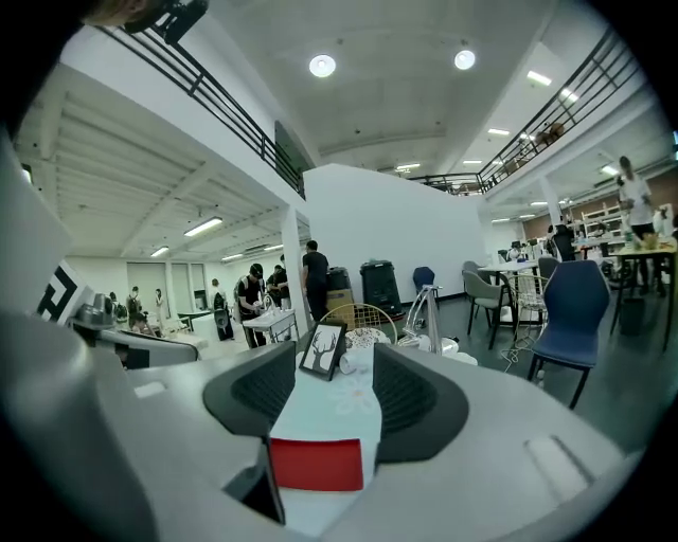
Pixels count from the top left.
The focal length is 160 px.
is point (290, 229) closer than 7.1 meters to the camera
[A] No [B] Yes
[B]

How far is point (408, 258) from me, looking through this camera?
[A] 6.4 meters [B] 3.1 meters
[B]

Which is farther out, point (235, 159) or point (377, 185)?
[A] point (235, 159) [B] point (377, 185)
[B]

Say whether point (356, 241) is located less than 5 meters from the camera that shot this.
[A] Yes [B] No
[A]

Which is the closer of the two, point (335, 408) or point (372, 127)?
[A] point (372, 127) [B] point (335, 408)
[B]

